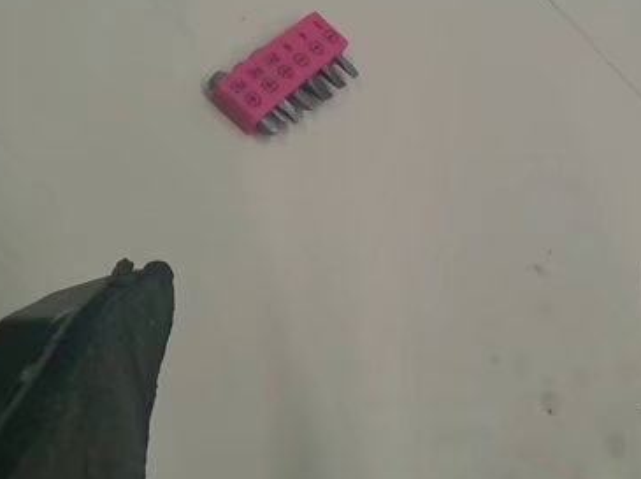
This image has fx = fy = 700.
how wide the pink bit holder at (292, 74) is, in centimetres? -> 2.2 centimetres.
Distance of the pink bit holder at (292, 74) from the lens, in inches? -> 8.1 inches.
